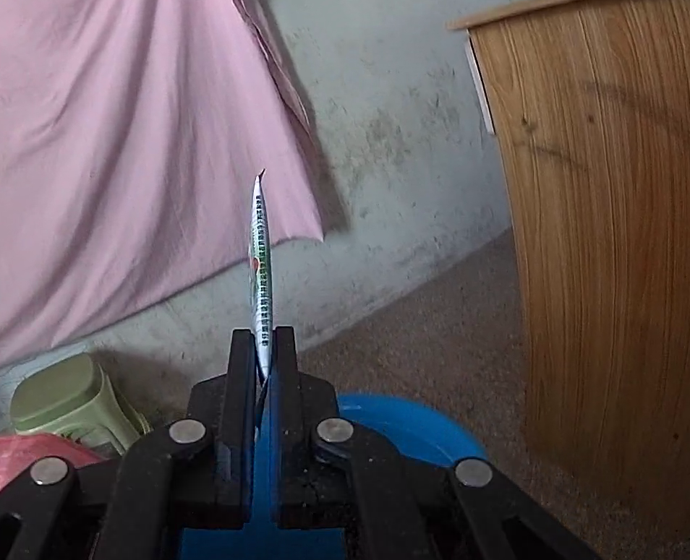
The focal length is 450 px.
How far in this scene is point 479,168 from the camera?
142.9cm

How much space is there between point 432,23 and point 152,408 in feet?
4.614

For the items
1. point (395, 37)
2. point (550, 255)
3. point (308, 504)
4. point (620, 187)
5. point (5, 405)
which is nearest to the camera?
point (308, 504)

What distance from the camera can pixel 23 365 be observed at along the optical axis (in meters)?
0.868

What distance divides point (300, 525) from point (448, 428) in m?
0.228

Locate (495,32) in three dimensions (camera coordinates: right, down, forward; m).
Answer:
(0.181, -0.267, 0.424)

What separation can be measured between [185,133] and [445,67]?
33.48 inches

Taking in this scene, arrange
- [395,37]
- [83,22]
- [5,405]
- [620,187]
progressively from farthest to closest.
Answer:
1. [395,37]
2. [5,405]
3. [83,22]
4. [620,187]

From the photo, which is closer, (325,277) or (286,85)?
(286,85)

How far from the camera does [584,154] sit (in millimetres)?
412

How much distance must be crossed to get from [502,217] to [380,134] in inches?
23.79

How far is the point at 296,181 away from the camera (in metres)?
1.017

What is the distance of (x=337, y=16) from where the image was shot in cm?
106.2

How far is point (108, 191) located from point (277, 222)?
16.36 inches

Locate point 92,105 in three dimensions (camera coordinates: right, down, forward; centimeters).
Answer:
(-53.5, -37.5, 79.0)

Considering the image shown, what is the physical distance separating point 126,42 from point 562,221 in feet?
2.981

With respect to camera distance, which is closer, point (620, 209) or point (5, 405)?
point (620, 209)

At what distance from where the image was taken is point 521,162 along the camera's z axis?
0.496 m

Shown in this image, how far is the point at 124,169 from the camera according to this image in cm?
85.8

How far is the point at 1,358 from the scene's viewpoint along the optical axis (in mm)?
815

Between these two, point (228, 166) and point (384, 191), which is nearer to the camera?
point (228, 166)

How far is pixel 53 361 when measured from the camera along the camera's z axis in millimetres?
903

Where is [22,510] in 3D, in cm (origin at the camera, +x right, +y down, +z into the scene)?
(-4.6, 3.7, 4.7)
